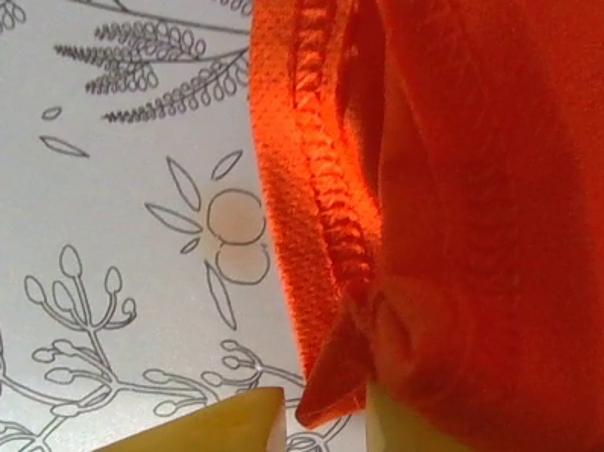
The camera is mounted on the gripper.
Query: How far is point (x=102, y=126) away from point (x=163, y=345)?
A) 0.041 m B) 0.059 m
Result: A)
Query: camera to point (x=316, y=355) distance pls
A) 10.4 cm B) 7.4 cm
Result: A)
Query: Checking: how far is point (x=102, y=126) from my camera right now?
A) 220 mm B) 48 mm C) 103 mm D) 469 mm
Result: C)
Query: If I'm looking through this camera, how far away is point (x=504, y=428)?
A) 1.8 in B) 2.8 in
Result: B)
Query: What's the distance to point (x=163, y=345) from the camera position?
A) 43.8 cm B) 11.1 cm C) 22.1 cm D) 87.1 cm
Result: B)
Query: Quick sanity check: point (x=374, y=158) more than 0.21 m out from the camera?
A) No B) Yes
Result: A)
